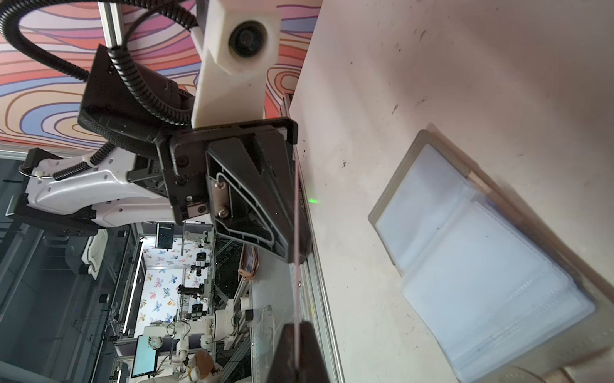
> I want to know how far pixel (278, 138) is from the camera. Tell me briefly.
Roughly 17.1cm from the viewpoint.
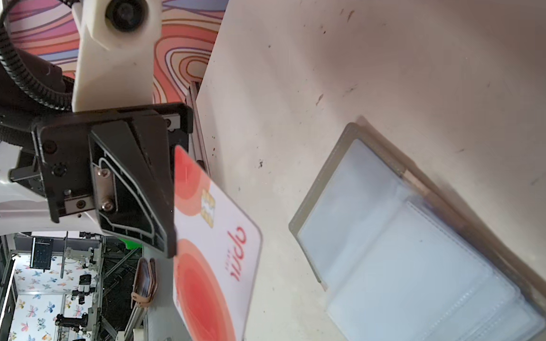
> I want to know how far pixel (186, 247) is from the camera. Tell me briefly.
Roughly 12.4cm from the viewpoint.
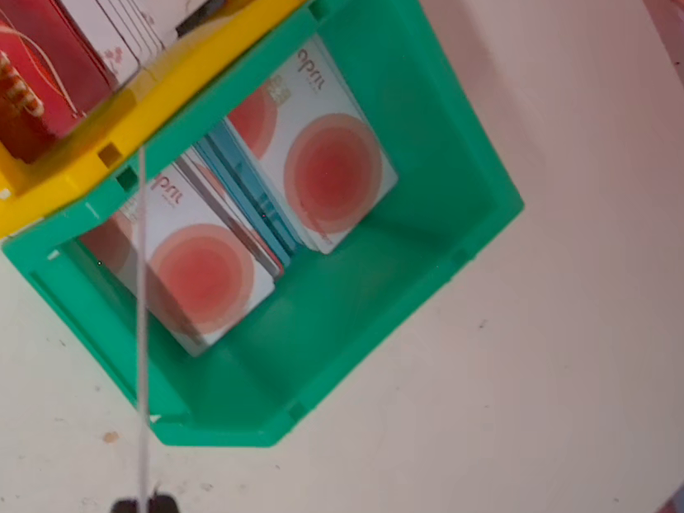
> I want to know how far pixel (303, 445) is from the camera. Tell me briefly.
Roughly 33.5cm from the viewpoint.
